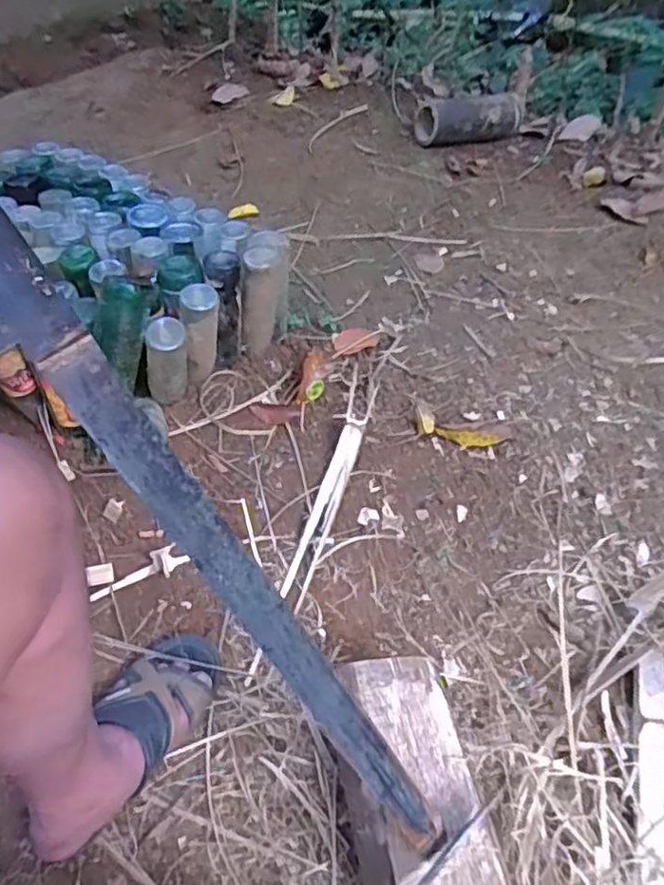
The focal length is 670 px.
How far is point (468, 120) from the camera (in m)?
1.675
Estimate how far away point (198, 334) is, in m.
1.010
